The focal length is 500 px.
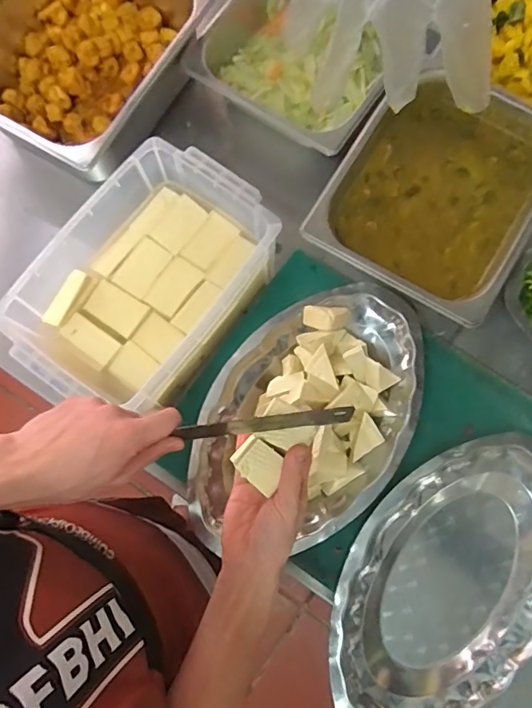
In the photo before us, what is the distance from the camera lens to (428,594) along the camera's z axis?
0.601 metres

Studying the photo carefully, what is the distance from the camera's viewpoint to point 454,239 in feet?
2.417

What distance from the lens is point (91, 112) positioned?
2.874 feet

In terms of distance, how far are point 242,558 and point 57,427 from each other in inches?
8.08

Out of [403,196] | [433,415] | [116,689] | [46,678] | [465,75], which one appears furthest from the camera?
[403,196]

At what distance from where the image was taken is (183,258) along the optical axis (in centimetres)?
71.7

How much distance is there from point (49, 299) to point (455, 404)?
1.863 ft

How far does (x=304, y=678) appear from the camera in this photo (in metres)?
1.439

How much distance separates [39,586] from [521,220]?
74.5 cm

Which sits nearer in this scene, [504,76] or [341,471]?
[341,471]

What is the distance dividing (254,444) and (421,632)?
351 millimetres

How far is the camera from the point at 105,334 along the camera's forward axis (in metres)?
0.694

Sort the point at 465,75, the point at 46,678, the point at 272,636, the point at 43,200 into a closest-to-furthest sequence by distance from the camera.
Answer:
the point at 46,678 < the point at 465,75 < the point at 43,200 < the point at 272,636

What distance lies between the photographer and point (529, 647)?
536 mm

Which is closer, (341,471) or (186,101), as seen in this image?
(341,471)

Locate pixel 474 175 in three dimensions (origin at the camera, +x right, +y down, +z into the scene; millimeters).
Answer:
(316, -268, 767)

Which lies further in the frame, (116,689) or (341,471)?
(341,471)

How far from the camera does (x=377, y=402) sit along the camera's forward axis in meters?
0.646

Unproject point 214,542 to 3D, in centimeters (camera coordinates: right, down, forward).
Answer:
(-6.1, 23.0, 58.6)

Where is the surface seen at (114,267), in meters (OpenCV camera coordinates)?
(-0.209, -0.117, 0.724)

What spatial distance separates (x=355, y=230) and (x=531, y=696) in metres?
0.667

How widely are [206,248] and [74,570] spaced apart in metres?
0.456

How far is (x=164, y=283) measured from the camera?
2.321ft
